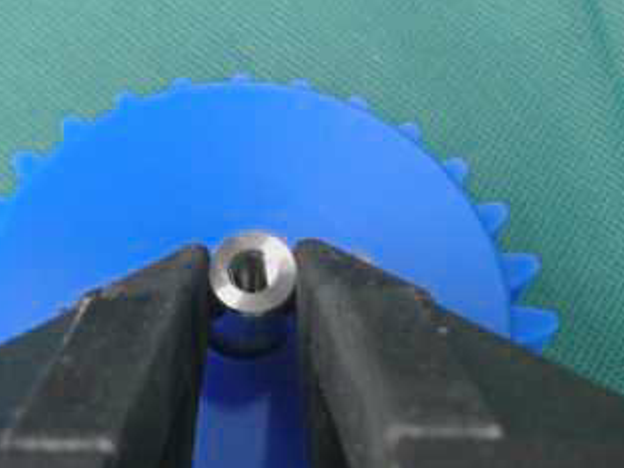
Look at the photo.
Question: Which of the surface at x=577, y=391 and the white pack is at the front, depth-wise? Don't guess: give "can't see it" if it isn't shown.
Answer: can't see it

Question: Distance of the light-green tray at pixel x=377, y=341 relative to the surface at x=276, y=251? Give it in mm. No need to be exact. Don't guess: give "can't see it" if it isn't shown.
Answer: can't see it

Question: How far is the shaft from where the picture was taken? Give it in mm. No need to be exact. Don't guess: give "can't see it" if it isn't shown.
Answer: 152 mm.

Question: What's the depth of the surface at x=236, y=467 in this frame? Give it in mm. No need to be exact.
Answer: 158 mm.

Question: Quick check: how far is the surface at x=114, y=333 from the surface at x=569, y=399? Give it in mm. No need to be exact.
Answer: 36 mm.

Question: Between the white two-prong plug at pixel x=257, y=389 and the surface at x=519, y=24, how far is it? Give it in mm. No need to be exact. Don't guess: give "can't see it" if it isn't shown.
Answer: can't see it

